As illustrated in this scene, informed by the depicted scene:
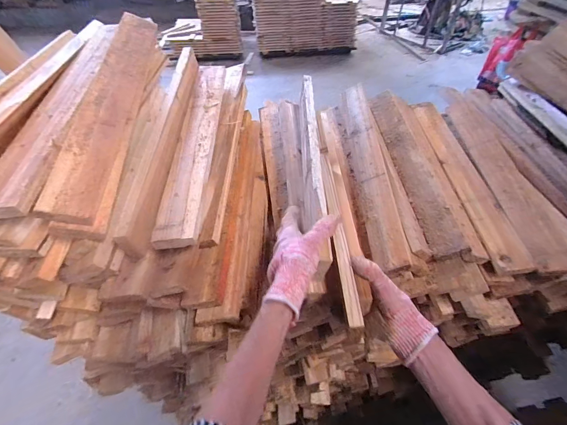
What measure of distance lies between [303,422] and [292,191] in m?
1.07

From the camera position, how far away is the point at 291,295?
1.355ft

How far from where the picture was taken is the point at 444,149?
74.6 centimetres

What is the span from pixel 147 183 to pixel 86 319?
28.9 cm

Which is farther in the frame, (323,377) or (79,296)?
(323,377)

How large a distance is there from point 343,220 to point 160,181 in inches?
12.22

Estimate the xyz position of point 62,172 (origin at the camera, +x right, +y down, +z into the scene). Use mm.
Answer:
(-288, -54, 443)

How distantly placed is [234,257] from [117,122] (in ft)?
0.93

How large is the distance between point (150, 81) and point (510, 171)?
78.3cm

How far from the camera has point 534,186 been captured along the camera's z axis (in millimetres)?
630

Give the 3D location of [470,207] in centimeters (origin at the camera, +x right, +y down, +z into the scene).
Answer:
(38.1, -1.1, 63.0)

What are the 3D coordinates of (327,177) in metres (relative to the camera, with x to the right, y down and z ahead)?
(0.080, -0.063, 0.564)

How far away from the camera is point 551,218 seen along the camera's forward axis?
0.57 meters

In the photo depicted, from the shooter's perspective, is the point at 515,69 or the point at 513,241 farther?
the point at 515,69

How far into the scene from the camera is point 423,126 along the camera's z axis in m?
0.81

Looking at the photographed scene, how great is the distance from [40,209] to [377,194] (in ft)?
1.72

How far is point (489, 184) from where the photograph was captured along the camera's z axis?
0.66 metres

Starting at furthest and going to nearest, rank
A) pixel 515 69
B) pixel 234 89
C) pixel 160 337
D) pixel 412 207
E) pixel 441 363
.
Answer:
pixel 515 69 → pixel 234 89 → pixel 412 207 → pixel 160 337 → pixel 441 363

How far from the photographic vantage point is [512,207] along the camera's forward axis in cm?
61.3

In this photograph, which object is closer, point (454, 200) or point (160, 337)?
point (160, 337)

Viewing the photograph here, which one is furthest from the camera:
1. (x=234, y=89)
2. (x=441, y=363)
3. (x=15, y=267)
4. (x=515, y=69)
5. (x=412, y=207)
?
(x=515, y=69)

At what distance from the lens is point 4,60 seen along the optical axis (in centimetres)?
65.0

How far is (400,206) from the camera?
1.969ft
